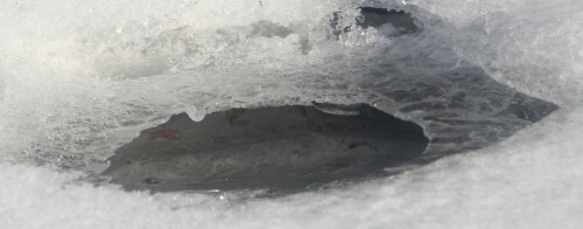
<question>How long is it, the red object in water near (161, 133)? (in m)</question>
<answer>0.047 m</answer>
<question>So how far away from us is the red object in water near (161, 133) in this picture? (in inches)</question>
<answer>44.9 in</answer>
